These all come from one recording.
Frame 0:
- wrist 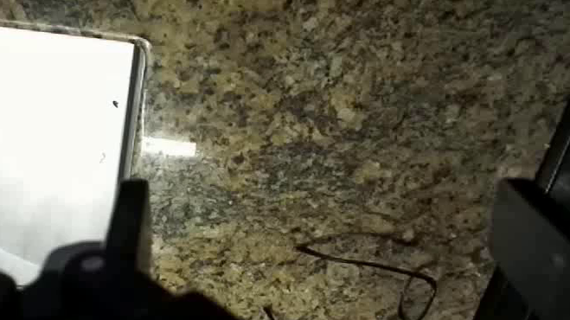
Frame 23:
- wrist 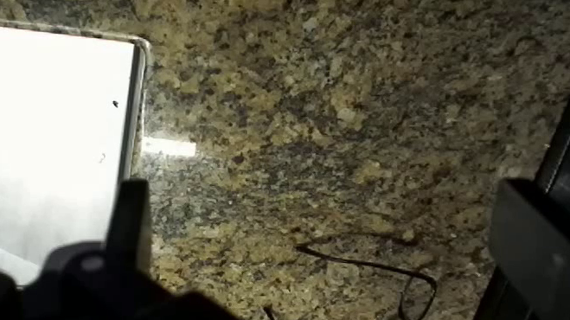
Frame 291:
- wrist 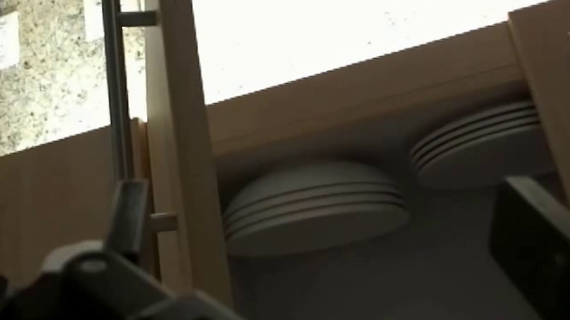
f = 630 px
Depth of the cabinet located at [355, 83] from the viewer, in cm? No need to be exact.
About 67 centimetres.
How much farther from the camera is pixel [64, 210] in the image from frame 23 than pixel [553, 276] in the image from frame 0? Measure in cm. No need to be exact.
54 centimetres.
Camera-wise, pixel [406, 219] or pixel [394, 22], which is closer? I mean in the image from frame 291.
Pixel [406, 219].
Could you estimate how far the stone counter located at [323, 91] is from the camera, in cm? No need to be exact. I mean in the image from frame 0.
About 57 centimetres.
